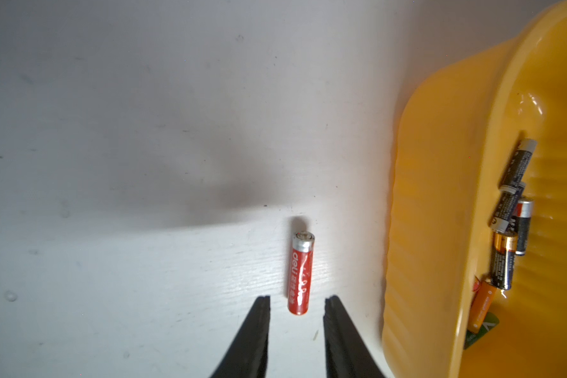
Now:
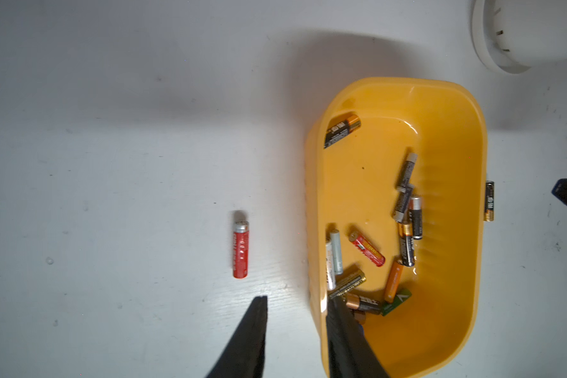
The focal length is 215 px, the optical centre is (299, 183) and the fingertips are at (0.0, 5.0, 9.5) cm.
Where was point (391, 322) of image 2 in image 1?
[474, 357]
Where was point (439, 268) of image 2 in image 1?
[546, 294]
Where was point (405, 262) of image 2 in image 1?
[499, 283]
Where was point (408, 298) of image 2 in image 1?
[494, 327]
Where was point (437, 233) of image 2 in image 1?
[547, 249]
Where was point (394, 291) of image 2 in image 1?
[481, 320]
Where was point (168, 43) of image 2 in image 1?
out of view
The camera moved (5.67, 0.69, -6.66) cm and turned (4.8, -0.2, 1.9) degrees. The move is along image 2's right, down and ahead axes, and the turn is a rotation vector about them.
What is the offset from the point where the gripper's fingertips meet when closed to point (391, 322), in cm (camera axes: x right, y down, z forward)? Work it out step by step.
In image 1: (474, 357)
Lens distortion: small
With the camera's turn undone = (474, 357) rotated by (-4.8, 0.2, -1.9) degrees = (495, 383)
Disparity in x = 495 − 391 = 104 px
Pixels from centre = 495 − 299 = 196 px
Depth = (focal length × move right − pixels from centre × move ahead) ÷ disparity = (215 × 5.67 − 196 × (-6.66)) ÷ 104 = (1219.05 − (-1305.36)) ÷ 104 = 2524.41 ÷ 104 = 24.3 cm
Right of the camera ≈ 10.5 cm
Down from the camera ≈ 14.8 cm
From the fingertips = (right, down, depth) − fingertips = (10.5, 14.8, 24.3) − (0.0, 5.0, 9.5) = (10.5, 9.8, 14.8) cm
If I closed now, would that point be between the fingertips? no
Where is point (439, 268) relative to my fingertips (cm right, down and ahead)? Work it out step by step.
In image 1: (546, 294)
Lens distortion: small
With the camera's turn undone = (546, 294) rotated by (-4.8, 0.2, -1.9) degrees = (564, 310)
Disparity in x = 564 − 439 = 125 px
Pixels from centre = 564 − 299 = 265 px
Depth = (focal length × move right − pixels from centre × move ahead) ÷ disparity = (215 × 5.67 − 265 × (-6.66)) ÷ 125 = (1219.05 − (-1764.9)) ÷ 125 = 2983.95 ÷ 125 = 23.9 cm
Right of the camera ≈ 15.7 cm
Down from the camera ≈ 8.8 cm
From the fingertips = (right, down, depth) − fingertips = (15.7, 8.8, 23.9) − (0.0, 5.0, 9.5) = (15.7, 3.8, 14.4) cm
If I closed now, would that point be between the fingertips? no
